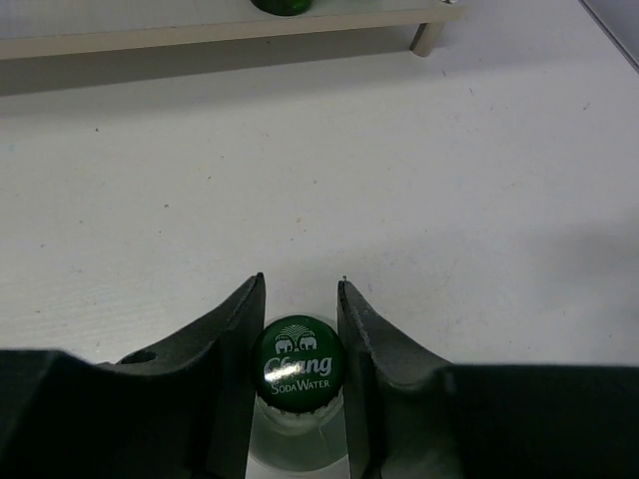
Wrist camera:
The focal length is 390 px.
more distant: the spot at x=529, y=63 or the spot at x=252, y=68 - The spot at x=529, y=63
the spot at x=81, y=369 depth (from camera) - 1.5 inches
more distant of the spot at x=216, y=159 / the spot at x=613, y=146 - The spot at x=613, y=146
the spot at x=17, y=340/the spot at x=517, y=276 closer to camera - The spot at x=17, y=340
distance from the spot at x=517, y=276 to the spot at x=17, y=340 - 14.8 inches
